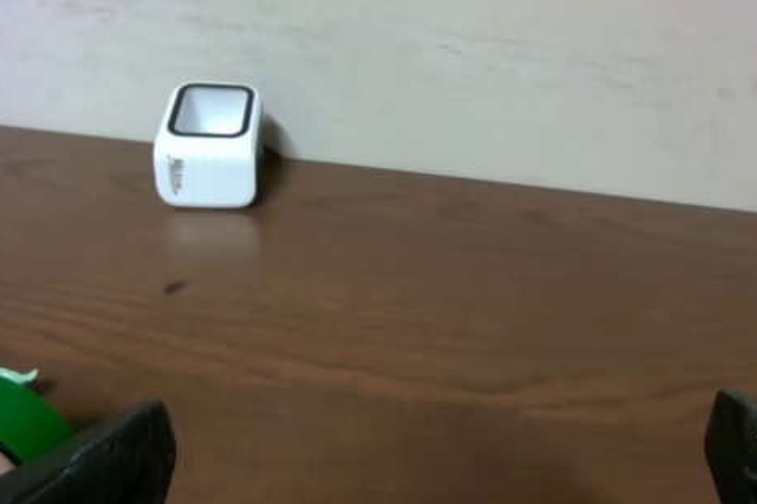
Can I get the width of the scanner, in centimeters? Roughly 8.5 cm
